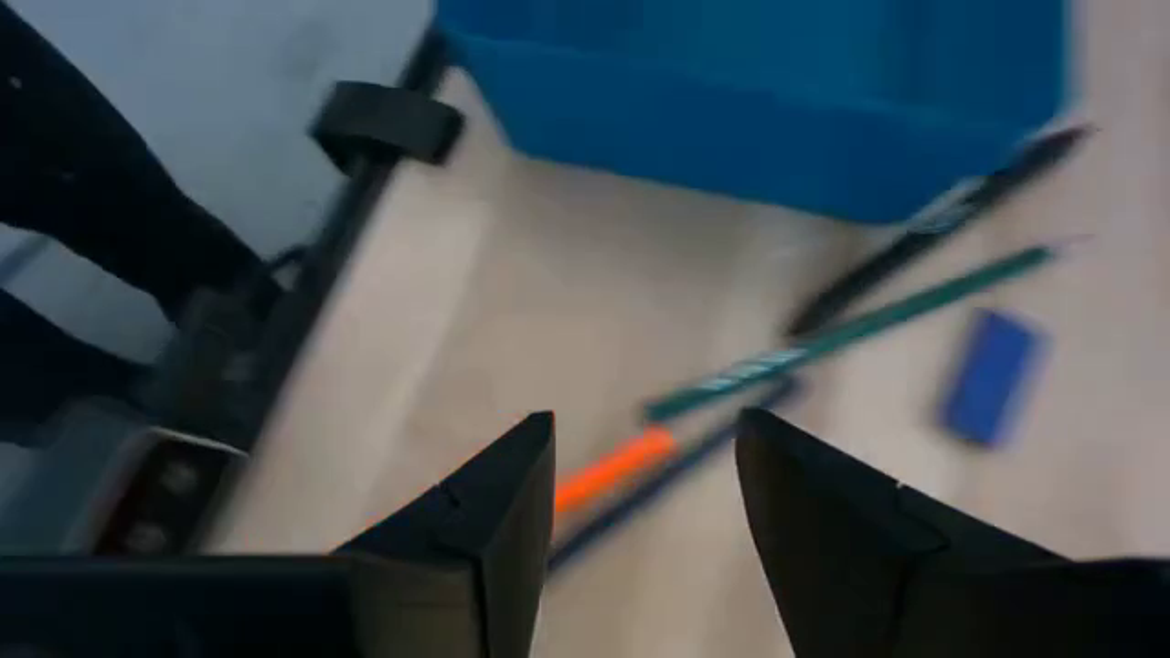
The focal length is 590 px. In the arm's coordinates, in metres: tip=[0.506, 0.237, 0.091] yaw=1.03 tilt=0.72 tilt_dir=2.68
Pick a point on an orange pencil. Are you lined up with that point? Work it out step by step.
Orange pencil: pixel (613, 470)
Going straight down, the gripper lands at: (640, 486)
Offset right in the picture ≈ -0.009 m
Offset up in the picture ≈ 0.005 m
Picture right, in the arm's axes = (cos(yaw), sin(yaw)) = (cos(1.03), sin(1.03)) = (0.515, 0.857)
Picture up, in the arm's axes = (-sin(yaw), cos(yaw)) = (-0.857, 0.515)
Move = offset right · picture right + offset up · picture up = -0.009 · (0.515, 0.857) + 0.005 · (-0.857, 0.515) = (-0.009, -0.005) m
Target = tip + move = (0.506, 0.237) + (-0.009, -0.005) = (0.497, 0.232) m
Distance to move = √((-0.009)² + (-0.005)²) = 0.010 m
Lined up (within 0.02 m)? 0.010 < 0.02, so yes
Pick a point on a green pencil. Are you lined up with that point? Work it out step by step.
Green pencil: pixel (860, 329)
Going straight down, the gripper lands at: (640, 486)
Offset right in the picture ≈ 0.079 m
Offset up in the picture ≈ 0.053 m
Picture right, in the arm's axes = (cos(yaw), sin(yaw)) = (cos(1.03), sin(1.03)) = (0.515, 0.857)
Picture up, in the arm's axes = (-sin(yaw), cos(yaw)) = (-0.857, 0.515)
Move = offset right · picture right + offset up · picture up = 0.079 · (0.515, 0.857) + 0.053 · (-0.857, 0.515) = (-0.005, 0.095) m
Target = tip + move = (0.506, 0.237) + (-0.005, 0.095) = (0.501, 0.332) m
Distance to move = √((-0.005)² + 0.095²) = 0.095 m
Lined up (within 0.02 m)? 0.095 ≥ 0.02, so no
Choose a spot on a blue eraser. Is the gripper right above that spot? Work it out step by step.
Blue eraser: pixel (989, 373)
Going straight down, the gripper lands at: (640, 486)
Offset right in the picture ≈ 0.119 m
Offset up in the picture ≈ 0.035 m
Picture right, in the arm's axes = (cos(yaw), sin(yaw)) = (cos(1.03), sin(1.03)) = (0.515, 0.857)
Picture up, in the arm's axes = (-sin(yaw), cos(yaw)) = (-0.857, 0.515)
Move = offset right · picture right + offset up · picture up = 0.119 · (0.515, 0.857) + 0.035 · (-0.857, 0.515) = (0.031, 0.120) m
Target = tip + move = (0.506, 0.237) + (0.031, 0.120) = (0.537, 0.357) m
Distance to move = √(0.031² + 0.120²) = 0.124 m
Lined up (within 0.02 m)? 0.124 ≥ 0.02, so no
